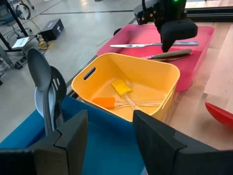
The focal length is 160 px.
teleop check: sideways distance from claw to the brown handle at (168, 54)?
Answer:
right: 18.9 cm
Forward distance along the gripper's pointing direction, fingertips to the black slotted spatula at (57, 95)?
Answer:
21.9 cm
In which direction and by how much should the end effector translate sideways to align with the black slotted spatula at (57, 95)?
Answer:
left: 9.5 cm
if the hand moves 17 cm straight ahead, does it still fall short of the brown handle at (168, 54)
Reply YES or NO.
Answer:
YES
